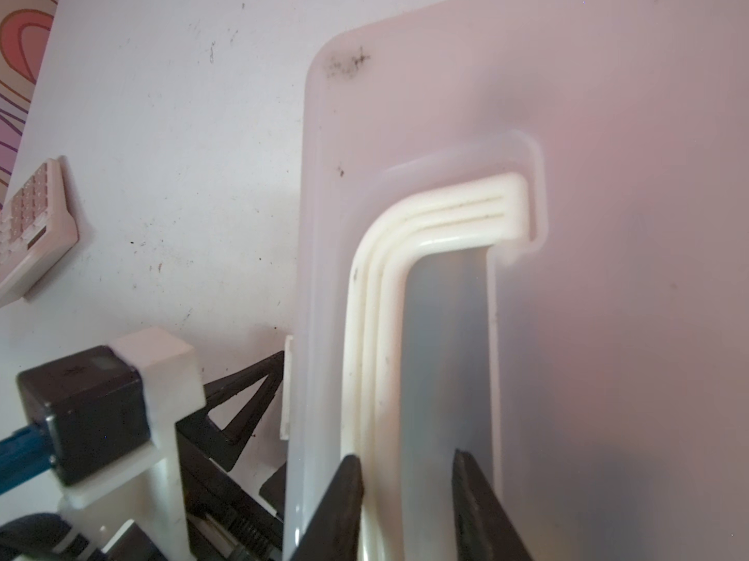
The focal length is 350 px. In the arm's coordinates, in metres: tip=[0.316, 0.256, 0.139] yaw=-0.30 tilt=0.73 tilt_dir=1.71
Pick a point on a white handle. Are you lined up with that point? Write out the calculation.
White handle: at (383, 288)
Spot straight below the gripper: (399, 474)
Gap right in the image: about -0.005 m
Gap up in the image: about 0.048 m
Image right, in the arm's axes = (cos(yaw), sin(yaw)) = (cos(-0.30), sin(-0.30)) = (0.955, -0.296)
Image up, in the arm's axes = (-sin(yaw), cos(yaw)) = (0.296, 0.955)
Move = gap right * image right + gap up * image up = -0.005 * (0.955, -0.296) + 0.048 * (0.296, 0.955) = (0.009, 0.047) m
Target = tip + move = (0.316, 0.256) + (0.009, 0.047) = (0.325, 0.303) m
Length of the move = sqrt(0.009^2 + 0.047^2) = 0.048 m
Lined up (within 0.02 m)? 0.048 >= 0.02, so no
